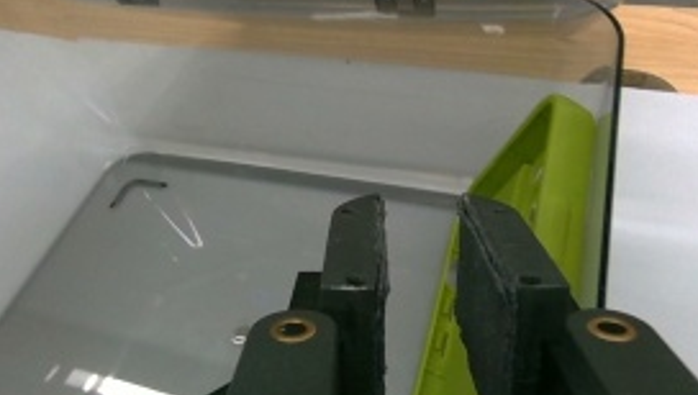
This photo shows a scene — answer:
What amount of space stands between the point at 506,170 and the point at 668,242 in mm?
72

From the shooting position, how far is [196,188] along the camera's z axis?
0.888 feet

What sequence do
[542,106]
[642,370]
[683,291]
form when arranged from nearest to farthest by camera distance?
[642,370]
[542,106]
[683,291]

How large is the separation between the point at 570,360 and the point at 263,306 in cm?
17.1

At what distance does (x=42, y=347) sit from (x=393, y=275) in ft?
0.48

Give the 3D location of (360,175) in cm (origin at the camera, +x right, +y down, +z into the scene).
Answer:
(0.6, -1.0, 25.6)

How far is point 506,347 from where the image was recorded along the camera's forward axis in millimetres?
75

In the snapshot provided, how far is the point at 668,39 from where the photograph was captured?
0.993 ft

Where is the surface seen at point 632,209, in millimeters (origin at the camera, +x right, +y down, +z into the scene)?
(114, 5, 219)

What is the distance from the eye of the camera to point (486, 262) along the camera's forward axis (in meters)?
0.08

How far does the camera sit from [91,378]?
0.22 m

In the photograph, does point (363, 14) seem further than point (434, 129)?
No

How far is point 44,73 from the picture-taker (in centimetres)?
24.6

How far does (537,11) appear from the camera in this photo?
0.16 metres

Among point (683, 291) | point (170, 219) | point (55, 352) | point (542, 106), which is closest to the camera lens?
point (542, 106)

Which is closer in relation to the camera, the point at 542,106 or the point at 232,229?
the point at 542,106

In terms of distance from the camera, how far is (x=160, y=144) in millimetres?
293

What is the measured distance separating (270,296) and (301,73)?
5.14 inches

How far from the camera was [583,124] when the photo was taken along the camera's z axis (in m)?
0.15

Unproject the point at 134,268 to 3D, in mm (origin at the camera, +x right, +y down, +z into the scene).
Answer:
(-94, 31, 248)

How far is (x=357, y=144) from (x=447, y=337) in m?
0.11

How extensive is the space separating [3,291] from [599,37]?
252 millimetres

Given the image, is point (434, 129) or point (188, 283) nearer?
point (188, 283)
